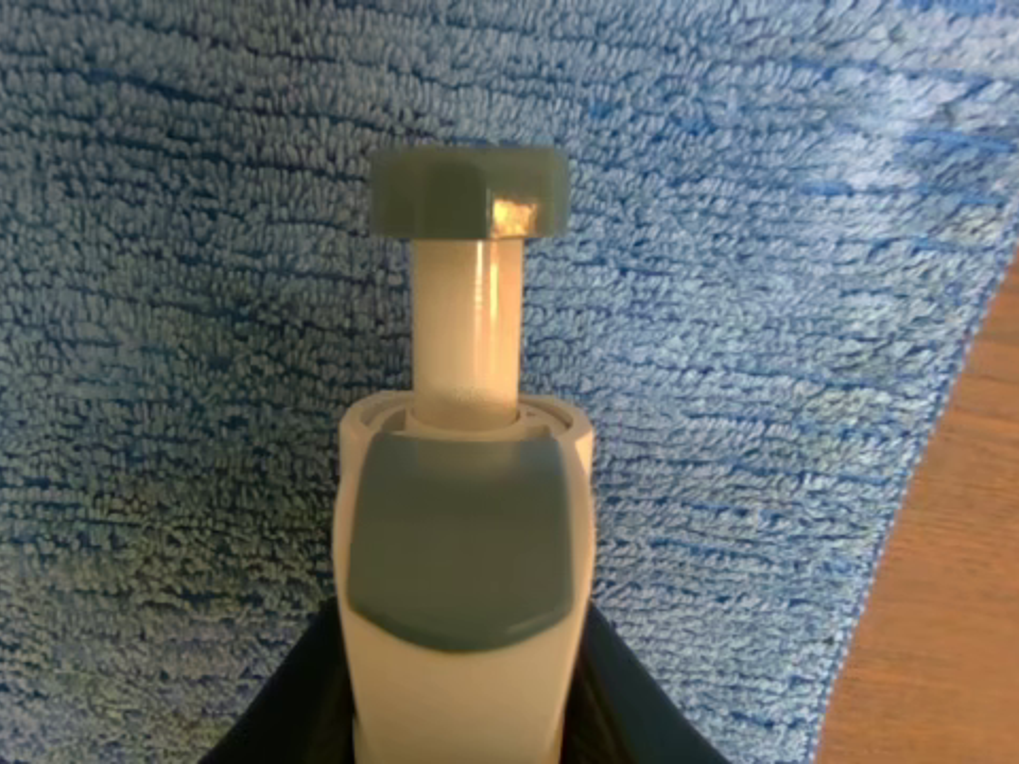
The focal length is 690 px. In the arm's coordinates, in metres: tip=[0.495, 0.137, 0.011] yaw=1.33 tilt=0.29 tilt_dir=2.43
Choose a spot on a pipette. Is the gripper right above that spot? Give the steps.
Pipette: at (463, 574)
Spot straight below the gripper: (432, 582)
Gap right in the picture ≈ 0.000 m
Gap up in the picture ≈ 0.024 m
Picture right, in the arm's axes = (cos(yaw), sin(yaw)) = (cos(1.33), sin(1.33)) = (0.238, 0.971)
Picture up, in the arm's axes = (-sin(yaw), cos(yaw)) = (-0.971, 0.238)
Move = gap right × picture right + gap up × picture up = 0.000 × (0.238, 0.971) + 0.024 × (-0.971, 0.238) = (-0.023, 0.006) m
Target = tip + move = (0.495, 0.137) + (-0.023, 0.006) = (0.472, 0.143) m
Length of the move = √((-0.023)² + 0.006²) = 0.024 m
Lined up (within 0.02 m)? 0.024 ≥ 0.02, so no
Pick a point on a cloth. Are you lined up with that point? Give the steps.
Cloth: at (52, 383)
Spot straight below the gripper: (432, 582)
Gap right in the picture ≈ -0.056 m
Gap up in the picture ≈ 0.034 m
Picture right, in the arm's axes = (cos(yaw), sin(yaw)) = (cos(1.33), sin(1.33)) = (0.238, 0.971)
Picture up, in the arm's axes = (-sin(yaw), cos(yaw)) = (-0.971, 0.238)
Move = gap right × picture right + gap up × picture up = -0.056 × (0.238, 0.971) + 0.034 × (-0.971, 0.238) = (-0.046, -0.046) m
Target = tip + move = (0.495, 0.137) + (-0.046, -0.046) = (0.449, 0.091) m
Length of the move = √((-0.046)² + (-0.046)²) = 0.065 m
Lined up (within 0.02 m)? 0.065 ≥ 0.02, so no
